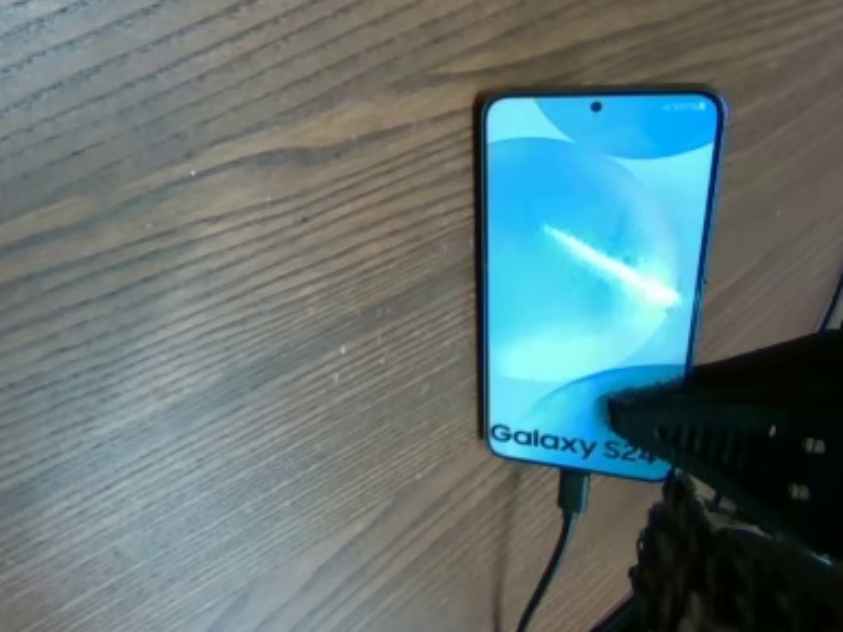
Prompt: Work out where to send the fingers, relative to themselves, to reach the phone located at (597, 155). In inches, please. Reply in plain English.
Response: Estimate: 3.7in right, 0.1in up and 6.3in forward.

